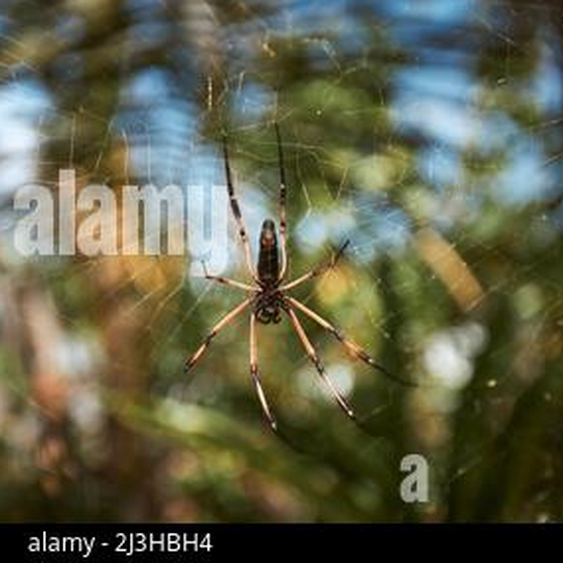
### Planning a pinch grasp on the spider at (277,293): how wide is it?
Around 6.5 cm.

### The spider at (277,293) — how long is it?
Around 10.0 cm.

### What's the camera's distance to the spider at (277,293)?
Around 46.1 cm.

